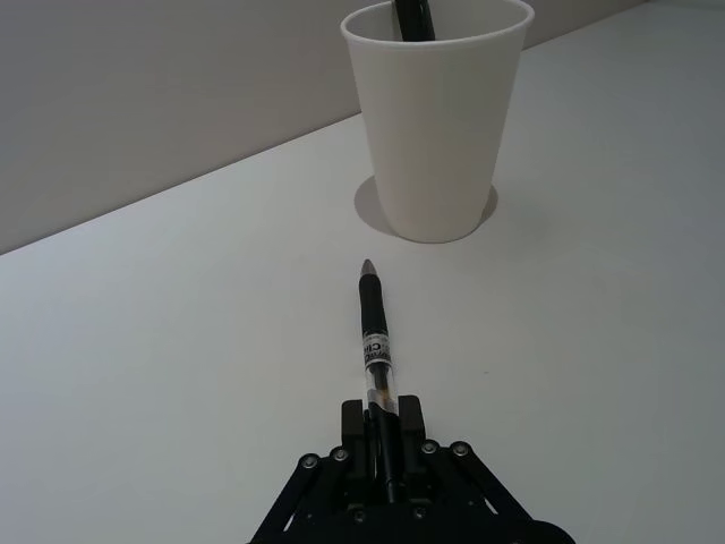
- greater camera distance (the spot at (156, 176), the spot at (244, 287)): the spot at (156, 176)
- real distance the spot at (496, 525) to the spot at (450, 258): 16.9 centimetres
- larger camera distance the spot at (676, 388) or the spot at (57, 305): the spot at (57, 305)
